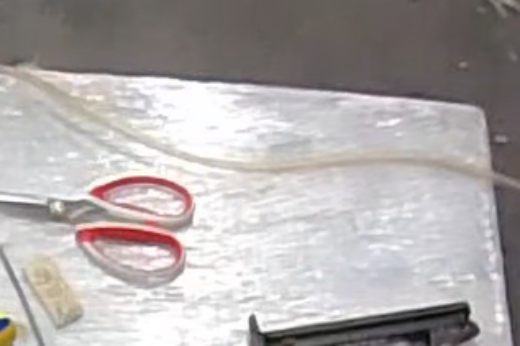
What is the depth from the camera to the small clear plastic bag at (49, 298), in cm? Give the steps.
Edges: (31, 258), (73, 325)
Physical size across the line of sight ≈ 6.7 cm
Size in pixels = √((73 - 31)² + (325 - 258)²) = 79 px
Focal length ≈ 1100 px
Depth = focal length × physical size / size in pixels = 1100 × 6.7 / 79 = 93.3 cm
